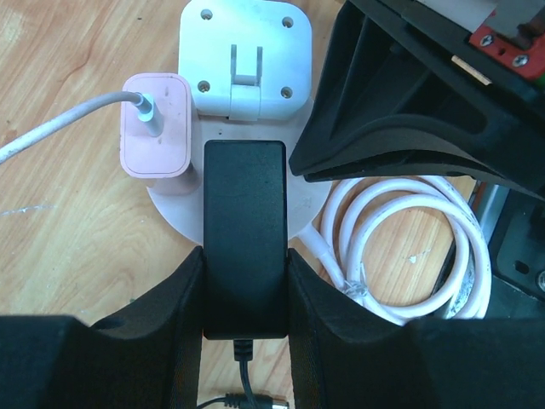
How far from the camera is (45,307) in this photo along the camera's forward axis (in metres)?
0.189

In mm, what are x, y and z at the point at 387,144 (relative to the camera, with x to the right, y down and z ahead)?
(37, -19, 121)

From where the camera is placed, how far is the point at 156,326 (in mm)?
68

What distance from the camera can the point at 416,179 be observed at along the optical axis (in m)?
0.233

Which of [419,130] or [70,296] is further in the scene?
[70,296]

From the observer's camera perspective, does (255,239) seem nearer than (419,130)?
No

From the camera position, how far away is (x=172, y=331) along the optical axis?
0.074 meters

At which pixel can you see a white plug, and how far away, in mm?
[245,55], 175 mm

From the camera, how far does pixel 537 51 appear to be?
0.229 feet

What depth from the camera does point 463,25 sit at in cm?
8.1

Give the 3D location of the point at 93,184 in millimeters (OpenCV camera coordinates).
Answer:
(-102, -11, 202)

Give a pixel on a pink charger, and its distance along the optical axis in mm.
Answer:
(156,136), 139 mm

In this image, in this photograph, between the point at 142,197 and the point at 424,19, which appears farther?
the point at 142,197

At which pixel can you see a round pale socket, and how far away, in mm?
(171, 203), 185 mm

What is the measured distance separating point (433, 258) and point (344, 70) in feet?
0.444

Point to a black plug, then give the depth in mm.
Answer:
[243,213], 127 mm

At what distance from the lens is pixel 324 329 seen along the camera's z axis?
0.229 ft

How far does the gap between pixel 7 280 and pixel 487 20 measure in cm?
23.1

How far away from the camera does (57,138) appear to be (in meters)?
0.202

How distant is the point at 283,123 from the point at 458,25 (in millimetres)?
117

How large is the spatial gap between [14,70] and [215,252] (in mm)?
178
